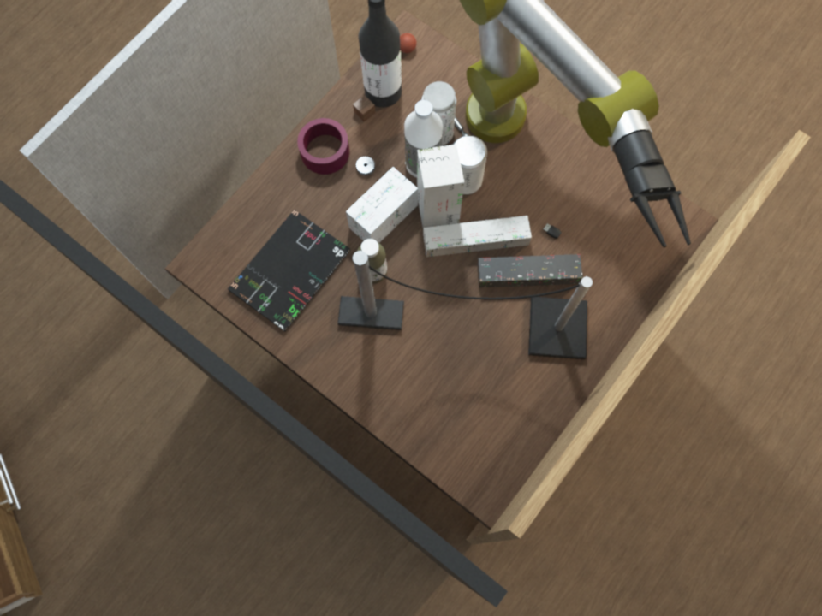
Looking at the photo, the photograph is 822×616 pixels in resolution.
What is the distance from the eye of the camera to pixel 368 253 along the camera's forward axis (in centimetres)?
142.8

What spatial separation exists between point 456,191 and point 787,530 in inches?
51.49

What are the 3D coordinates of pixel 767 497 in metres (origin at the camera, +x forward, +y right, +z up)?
(2.066, 0.904, -0.481)

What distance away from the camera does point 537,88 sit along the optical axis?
2.41 m

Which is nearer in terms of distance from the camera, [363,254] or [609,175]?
[363,254]

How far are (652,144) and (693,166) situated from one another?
109.6 centimetres

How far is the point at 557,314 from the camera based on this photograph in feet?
4.96

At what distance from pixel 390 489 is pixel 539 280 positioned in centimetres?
82.1

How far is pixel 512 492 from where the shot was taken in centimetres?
143.3

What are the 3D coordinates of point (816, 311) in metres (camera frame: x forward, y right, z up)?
(2.205, 1.097, -0.010)

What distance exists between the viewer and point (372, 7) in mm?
1388

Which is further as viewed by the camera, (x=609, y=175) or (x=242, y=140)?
(x=242, y=140)

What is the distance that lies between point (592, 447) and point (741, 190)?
861 mm

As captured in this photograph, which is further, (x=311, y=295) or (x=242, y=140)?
(x=242, y=140)

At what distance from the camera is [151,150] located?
1724 mm

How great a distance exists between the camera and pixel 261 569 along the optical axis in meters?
2.02

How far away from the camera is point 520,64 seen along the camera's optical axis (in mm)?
1464
